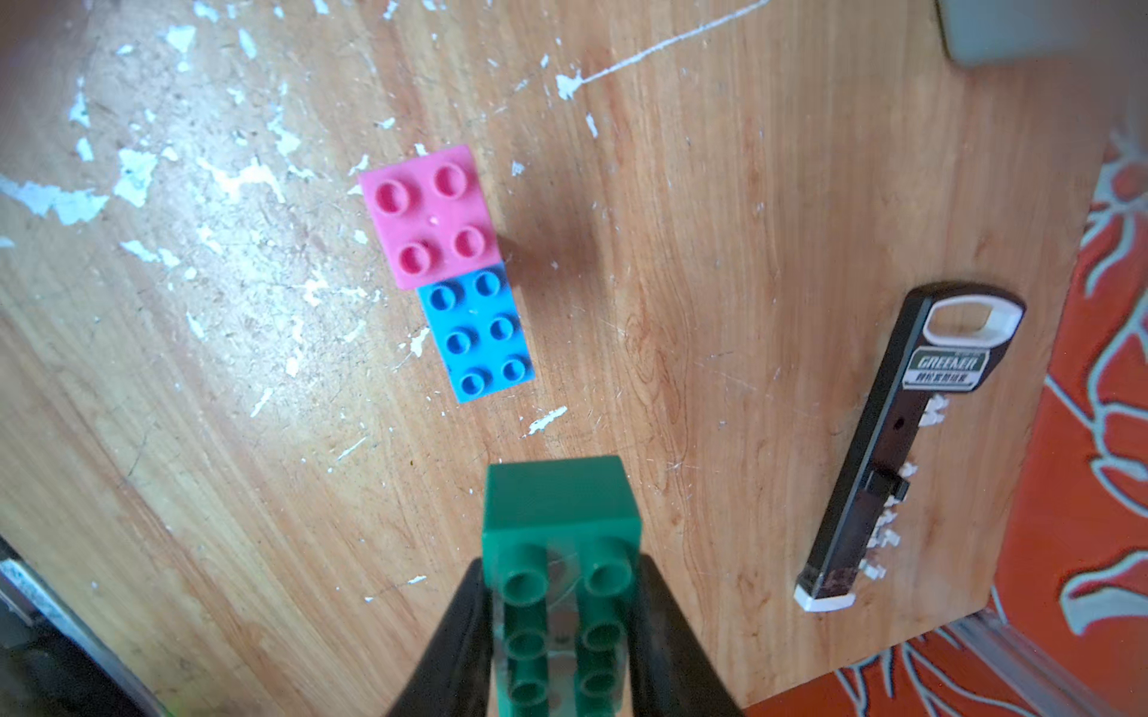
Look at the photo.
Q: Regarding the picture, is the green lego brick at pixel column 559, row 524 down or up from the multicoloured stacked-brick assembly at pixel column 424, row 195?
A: down
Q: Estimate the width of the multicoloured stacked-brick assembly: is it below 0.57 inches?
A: No.
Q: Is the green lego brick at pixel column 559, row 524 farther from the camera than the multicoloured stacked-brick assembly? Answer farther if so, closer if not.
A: closer
